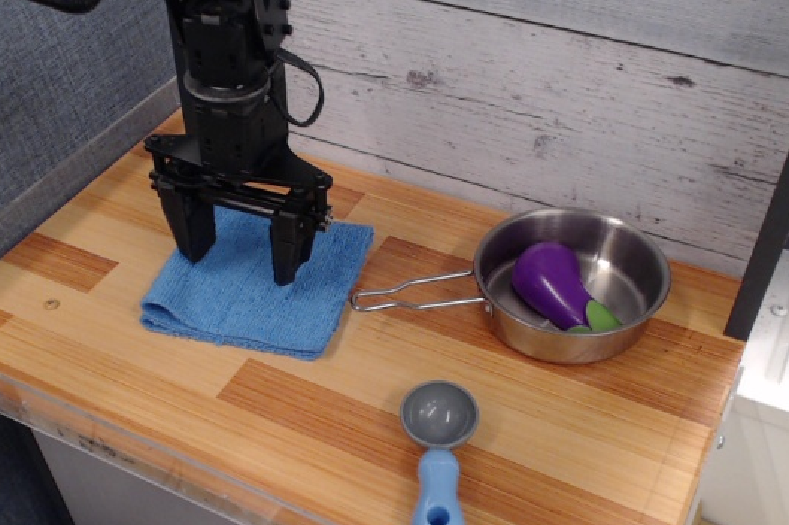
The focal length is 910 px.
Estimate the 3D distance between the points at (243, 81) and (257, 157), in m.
0.045
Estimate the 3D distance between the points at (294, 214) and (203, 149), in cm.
5.4
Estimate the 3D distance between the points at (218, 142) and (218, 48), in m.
0.049
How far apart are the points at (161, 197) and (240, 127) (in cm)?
7.2
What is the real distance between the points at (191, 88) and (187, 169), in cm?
6.7
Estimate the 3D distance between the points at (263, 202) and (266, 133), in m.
0.034
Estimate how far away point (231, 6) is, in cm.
40.0
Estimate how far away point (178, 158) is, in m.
0.458
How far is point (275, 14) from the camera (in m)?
0.409
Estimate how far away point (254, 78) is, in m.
0.421
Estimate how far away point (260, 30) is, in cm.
39.7
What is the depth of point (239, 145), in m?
0.433
